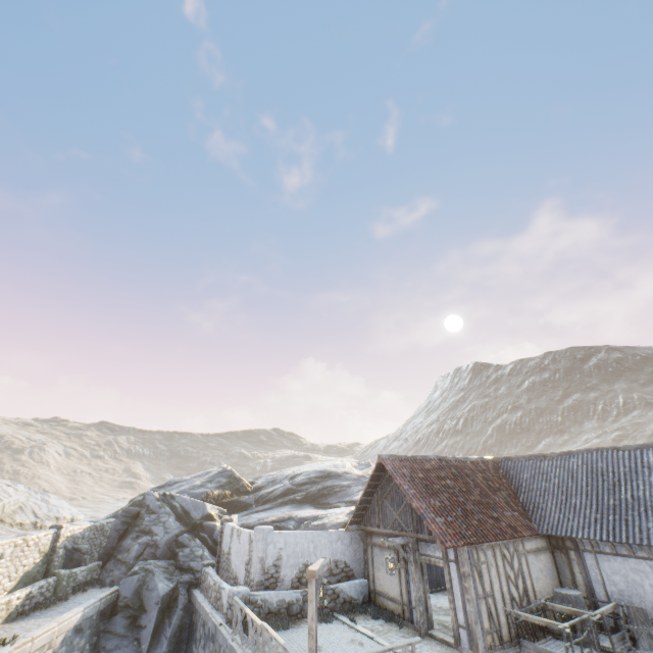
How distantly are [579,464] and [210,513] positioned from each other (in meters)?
21.5

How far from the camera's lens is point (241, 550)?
15836 millimetres

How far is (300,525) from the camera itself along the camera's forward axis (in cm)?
2166

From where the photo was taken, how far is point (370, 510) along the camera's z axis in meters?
15.1

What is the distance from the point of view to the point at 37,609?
1484 cm

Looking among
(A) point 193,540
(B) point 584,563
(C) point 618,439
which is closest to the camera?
(B) point 584,563

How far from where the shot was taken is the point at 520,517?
1361cm

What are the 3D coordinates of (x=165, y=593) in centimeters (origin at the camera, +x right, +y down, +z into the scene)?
(-830, 1378, 1686)

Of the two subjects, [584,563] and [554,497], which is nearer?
[584,563]

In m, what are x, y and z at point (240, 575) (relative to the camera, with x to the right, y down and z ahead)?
(-4.04, 11.68, 15.29)

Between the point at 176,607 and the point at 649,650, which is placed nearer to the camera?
the point at 649,650

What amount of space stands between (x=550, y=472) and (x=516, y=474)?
1.64 metres

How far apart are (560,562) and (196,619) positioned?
54.6 ft

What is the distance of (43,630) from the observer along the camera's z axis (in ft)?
40.5

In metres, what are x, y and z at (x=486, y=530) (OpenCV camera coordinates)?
(5.93, 7.56, 12.12)

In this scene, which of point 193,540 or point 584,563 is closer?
point 584,563

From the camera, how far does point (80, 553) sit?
18891 millimetres

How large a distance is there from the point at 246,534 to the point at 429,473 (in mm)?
9135

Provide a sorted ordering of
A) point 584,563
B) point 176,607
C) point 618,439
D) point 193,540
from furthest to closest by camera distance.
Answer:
point 618,439 → point 193,540 → point 176,607 → point 584,563

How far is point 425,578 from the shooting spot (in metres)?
12.4

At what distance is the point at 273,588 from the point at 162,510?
11469 millimetres

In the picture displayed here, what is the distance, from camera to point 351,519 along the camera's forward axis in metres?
15.2

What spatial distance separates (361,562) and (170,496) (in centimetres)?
1463
